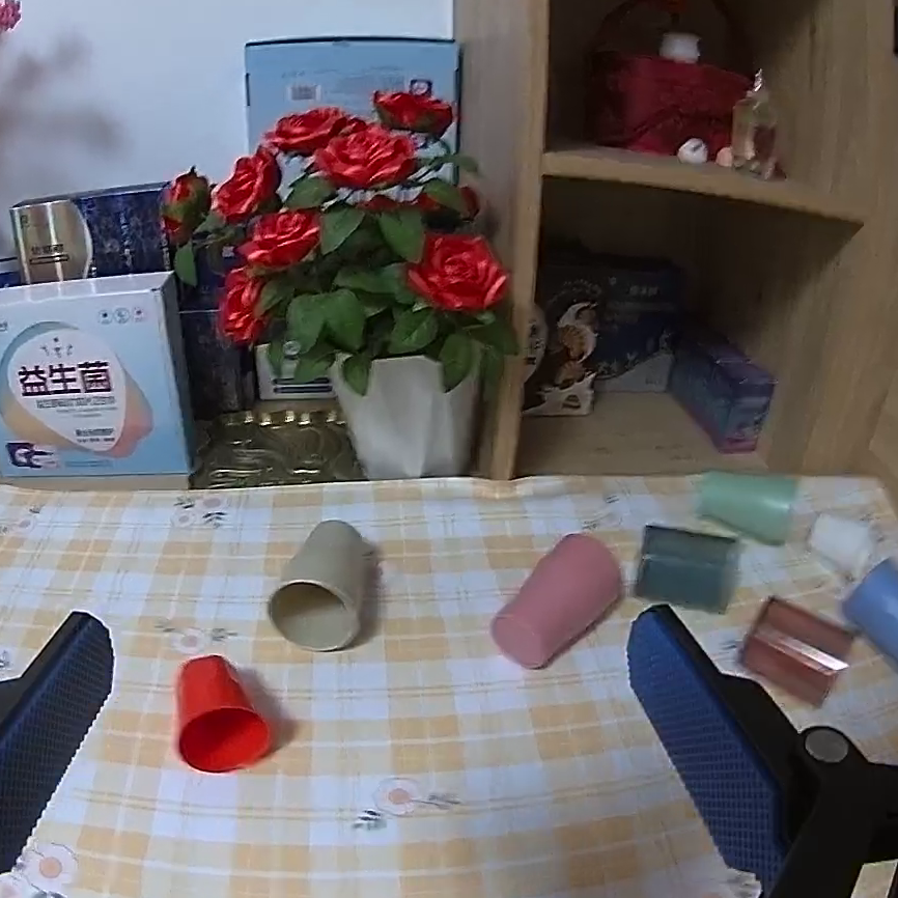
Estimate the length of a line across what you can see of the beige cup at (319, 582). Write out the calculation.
Actual size: about 6.6 cm
Opposite edges: (288, 565), (363, 607)
Apparent size = sqrt((363 - 288)^2 + (607 - 565)^2) = 86 px
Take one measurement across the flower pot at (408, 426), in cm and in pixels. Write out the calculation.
Actual size: about 13.8 cm
Opposite edges: (345, 420), (474, 414)
Apparent size = sqrt((474 - 345)^2 + (420 - 414)^2) = 129 px
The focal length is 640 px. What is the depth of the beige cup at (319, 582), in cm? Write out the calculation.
Distance from the camera = focal length * actual size / apparent size = 640 * 6.6 / 86 = 49.1 cm
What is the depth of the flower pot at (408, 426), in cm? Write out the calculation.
Distance from the camera = focal length * actual size / apparent size = 640 * 13.8 / 129 = 68.5 cm
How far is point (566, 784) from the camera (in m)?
0.38
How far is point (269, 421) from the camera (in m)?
0.88
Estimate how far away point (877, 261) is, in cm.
55.6
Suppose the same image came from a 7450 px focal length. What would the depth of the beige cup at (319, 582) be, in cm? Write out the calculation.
Distance from the camera = focal length * actual size / apparent size = 7450 * 6.6 / 86 = 571.7 cm
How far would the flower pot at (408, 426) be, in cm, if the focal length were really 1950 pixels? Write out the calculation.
Distance from the camera = focal length * actual size / apparent size = 1950 * 13.8 / 129 = 208.6 cm
